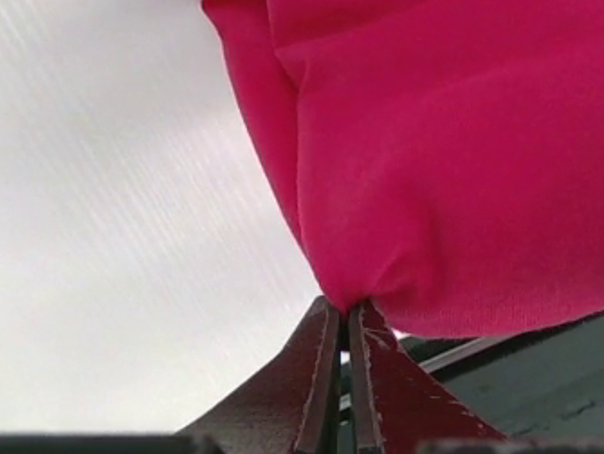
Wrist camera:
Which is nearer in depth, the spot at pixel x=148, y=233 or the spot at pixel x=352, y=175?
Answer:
Looks like the spot at pixel x=352, y=175.
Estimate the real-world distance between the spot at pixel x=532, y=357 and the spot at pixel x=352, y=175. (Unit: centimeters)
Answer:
Around 27.2 centimetres, point to point.
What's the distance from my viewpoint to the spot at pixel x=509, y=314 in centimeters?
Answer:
14.1 centimetres.
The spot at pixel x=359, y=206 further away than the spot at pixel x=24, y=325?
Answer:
nope
